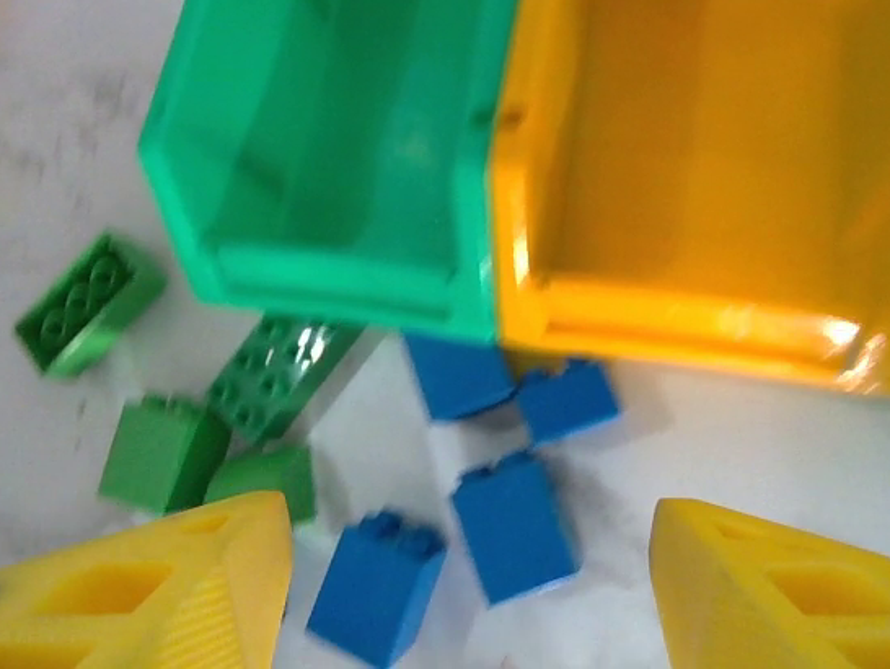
- L/R of the orange bin @ (729, 115) w.r.t. gripper: right
- Image vertical correction to aim the jaws at the orange bin @ (729, 115): up
- the orange bin @ (729, 115) distance along gripper axis: 18 cm
